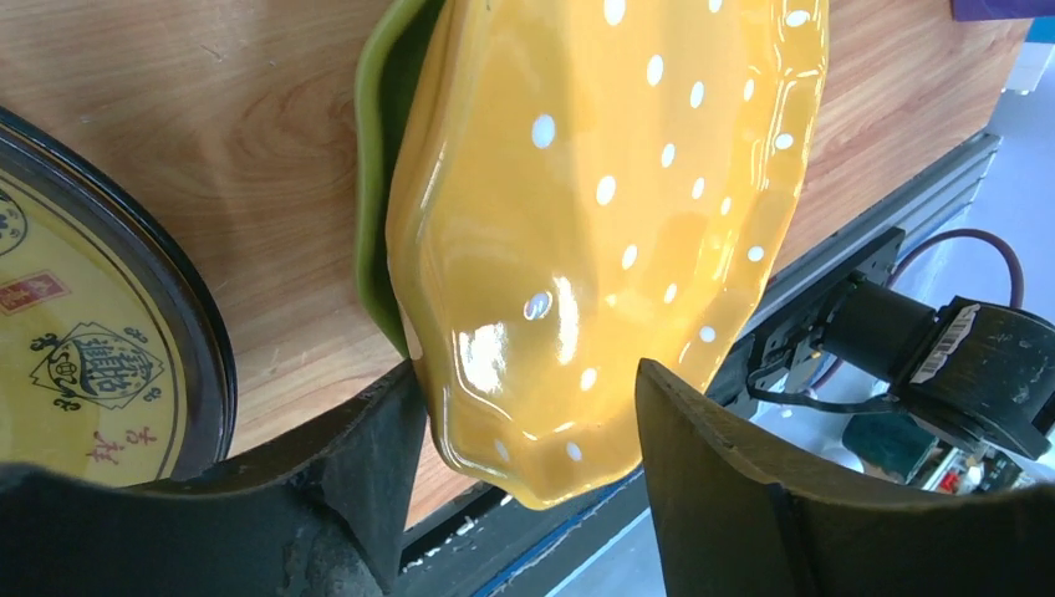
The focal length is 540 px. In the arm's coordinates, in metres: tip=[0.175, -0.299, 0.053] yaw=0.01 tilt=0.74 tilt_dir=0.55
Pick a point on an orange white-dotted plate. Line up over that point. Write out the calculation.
Orange white-dotted plate: pixel (606, 152)
Spot straight below the gripper: (509, 348)
Offset right in the picture ≈ 0.044 m
Offset up in the picture ≈ 0.048 m
Picture right, in the arm's axes = (cos(yaw), sin(yaw)) = (cos(0.01), sin(0.01)) = (1.000, 0.010)
Picture up, in the arm's axes = (-sin(yaw), cos(yaw)) = (-0.010, 1.000)
Move = offset right × picture right + offset up × picture up = 0.044 × (1.000, 0.010) + 0.048 × (-0.010, 1.000) = (0.044, 0.048) m
New position = tip + move = (0.175, -0.299) + (0.044, 0.048) = (0.219, -0.251) m
Length of the move = √(0.044² + 0.048²) = 0.065 m
Already lined up (within 0.02 m)? 0.065 ≥ 0.02, so no
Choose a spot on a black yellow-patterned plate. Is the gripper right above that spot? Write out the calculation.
Black yellow-patterned plate: pixel (115, 347)
Spot straight below the gripper: (509, 348)
Offset right in the picture ≈ -0.087 m
Offset up in the picture ≈ 0.024 m
Picture right, in the arm's axes = (cos(yaw), sin(yaw)) = (cos(0.01), sin(0.01)) = (1.000, 0.010)
Picture up, in the arm's axes = (-sin(yaw), cos(yaw)) = (-0.010, 1.000)
Move = offset right × picture right + offset up × picture up = -0.087 × (1.000, 0.010) + 0.024 × (-0.010, 1.000) = (-0.087, 0.023) m
New position = tip + move = (0.175, -0.299) + (-0.087, 0.023) = (0.088, -0.276) m
Length of the move = √((-0.087)² + 0.023²) = 0.090 m
Lined up (within 0.02 m)? 0.090 ≥ 0.02, so no
